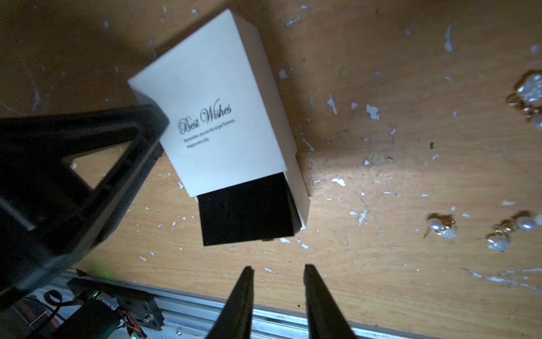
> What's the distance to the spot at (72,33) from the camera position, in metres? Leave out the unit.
0.155
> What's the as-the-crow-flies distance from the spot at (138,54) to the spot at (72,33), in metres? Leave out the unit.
0.066
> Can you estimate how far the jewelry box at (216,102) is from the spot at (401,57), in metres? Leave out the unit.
0.103
